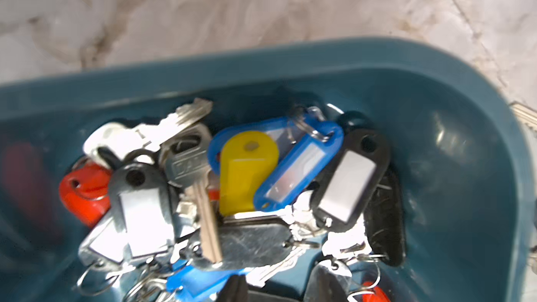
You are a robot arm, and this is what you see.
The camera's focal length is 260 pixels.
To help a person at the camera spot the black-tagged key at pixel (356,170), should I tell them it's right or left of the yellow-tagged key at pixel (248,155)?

right

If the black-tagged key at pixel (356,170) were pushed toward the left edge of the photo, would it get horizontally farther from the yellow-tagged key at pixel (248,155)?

no

